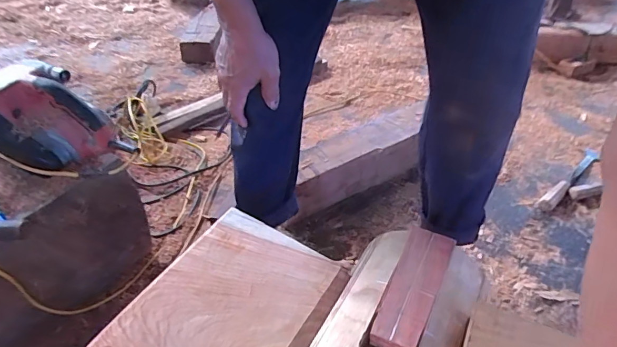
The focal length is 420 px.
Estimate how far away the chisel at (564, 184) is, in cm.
115.0
